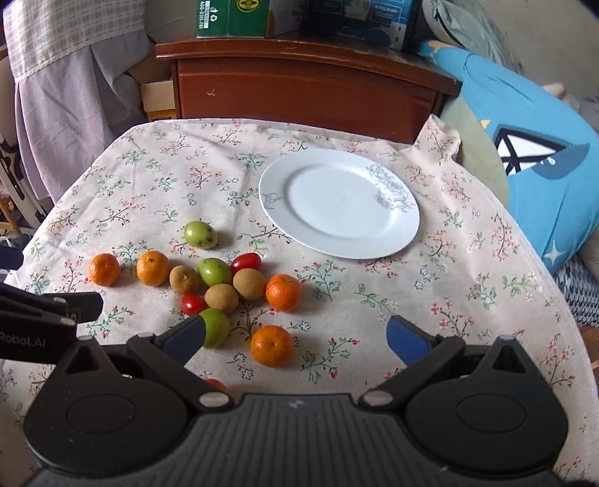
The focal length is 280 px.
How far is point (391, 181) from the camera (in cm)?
37.1
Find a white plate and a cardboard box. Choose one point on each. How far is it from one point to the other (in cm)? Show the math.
White plate: at (340, 203), depth ≈ 34.0 cm
Cardboard box: at (219, 17), depth ≈ 28.8 cm
Offset across the image ≈ 32.8 cm
Depth offset = 34.0 − 28.8 = 5.2 cm
Distance = √(offset across the image² + depth offset²) = √(32.8² + 5.2²) = 33.2 cm
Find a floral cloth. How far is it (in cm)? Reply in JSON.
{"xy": [471, 278], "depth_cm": 28.8}
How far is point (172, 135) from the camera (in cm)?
42.3
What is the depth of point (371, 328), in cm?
23.8
